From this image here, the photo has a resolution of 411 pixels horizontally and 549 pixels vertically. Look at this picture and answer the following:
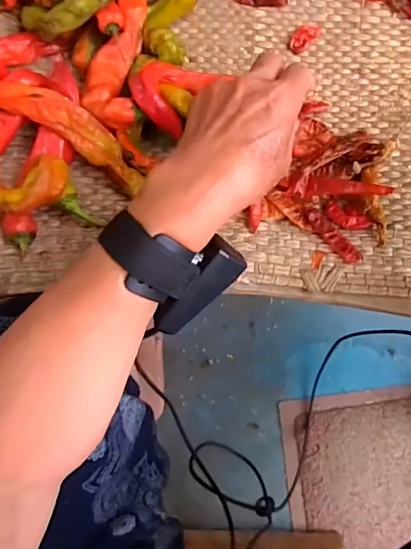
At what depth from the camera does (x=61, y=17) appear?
0.37 meters

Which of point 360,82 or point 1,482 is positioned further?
point 360,82

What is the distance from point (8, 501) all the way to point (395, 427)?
0.60m

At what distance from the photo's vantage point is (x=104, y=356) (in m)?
0.26

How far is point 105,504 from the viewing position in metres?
0.34

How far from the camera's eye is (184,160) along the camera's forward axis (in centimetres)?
26.2

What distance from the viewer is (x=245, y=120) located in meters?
0.27

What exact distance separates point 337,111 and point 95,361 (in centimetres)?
29.3

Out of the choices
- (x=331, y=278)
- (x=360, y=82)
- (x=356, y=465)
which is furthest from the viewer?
(x=356, y=465)

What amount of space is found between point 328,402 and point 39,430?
1.838 feet

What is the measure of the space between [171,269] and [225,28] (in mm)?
282

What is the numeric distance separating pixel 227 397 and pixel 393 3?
58.8 cm

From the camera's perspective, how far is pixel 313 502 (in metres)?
0.69

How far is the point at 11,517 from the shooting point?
0.25 meters

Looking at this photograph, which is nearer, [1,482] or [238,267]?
[1,482]

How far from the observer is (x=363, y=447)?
2.265 feet

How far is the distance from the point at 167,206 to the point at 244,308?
0.52 metres

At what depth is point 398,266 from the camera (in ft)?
1.13

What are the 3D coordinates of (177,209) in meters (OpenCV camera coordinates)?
(-0.014, -0.037, 0.252)

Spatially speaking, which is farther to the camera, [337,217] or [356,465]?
[356,465]

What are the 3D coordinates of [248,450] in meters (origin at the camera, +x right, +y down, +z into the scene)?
(0.071, 0.267, 0.723)

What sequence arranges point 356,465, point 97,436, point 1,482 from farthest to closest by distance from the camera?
1. point 356,465
2. point 97,436
3. point 1,482

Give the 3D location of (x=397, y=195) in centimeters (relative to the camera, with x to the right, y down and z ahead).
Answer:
(16.7, -6.9, 36.9)
